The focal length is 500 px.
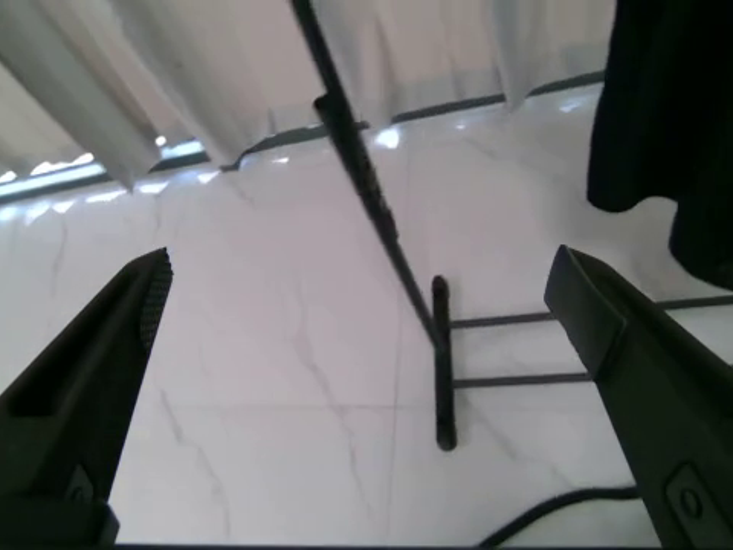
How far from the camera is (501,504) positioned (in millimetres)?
966

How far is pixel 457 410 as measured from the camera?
3.532 feet

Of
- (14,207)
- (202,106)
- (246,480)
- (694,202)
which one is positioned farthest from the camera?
(14,207)

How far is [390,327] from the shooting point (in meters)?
1.22

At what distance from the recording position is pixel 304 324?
129.3 cm

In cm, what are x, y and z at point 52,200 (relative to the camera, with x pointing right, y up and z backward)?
(-128.1, 30.3, -189.8)

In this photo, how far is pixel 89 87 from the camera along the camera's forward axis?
145.1cm

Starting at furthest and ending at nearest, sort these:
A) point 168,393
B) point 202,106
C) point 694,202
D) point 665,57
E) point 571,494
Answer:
point 202,106 → point 168,393 → point 571,494 → point 694,202 → point 665,57

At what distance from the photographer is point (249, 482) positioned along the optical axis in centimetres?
111.1

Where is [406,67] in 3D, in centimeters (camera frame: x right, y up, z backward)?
(11.5, 59.9, -144.4)

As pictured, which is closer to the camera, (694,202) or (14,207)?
(694,202)

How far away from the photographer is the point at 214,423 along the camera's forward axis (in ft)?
3.98

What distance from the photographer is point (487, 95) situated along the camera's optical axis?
146.7 centimetres

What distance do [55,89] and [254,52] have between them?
0.60 meters

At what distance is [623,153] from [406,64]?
897 mm

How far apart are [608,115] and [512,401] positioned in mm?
610

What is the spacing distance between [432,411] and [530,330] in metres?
0.28

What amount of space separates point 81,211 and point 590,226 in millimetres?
1738

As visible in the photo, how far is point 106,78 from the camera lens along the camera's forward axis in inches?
58.01

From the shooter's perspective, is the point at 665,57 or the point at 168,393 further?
the point at 168,393

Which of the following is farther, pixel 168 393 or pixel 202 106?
pixel 202 106

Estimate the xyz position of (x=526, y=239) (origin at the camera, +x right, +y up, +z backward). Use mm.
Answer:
(386, 87, -1243)

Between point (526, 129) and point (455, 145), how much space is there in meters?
0.19
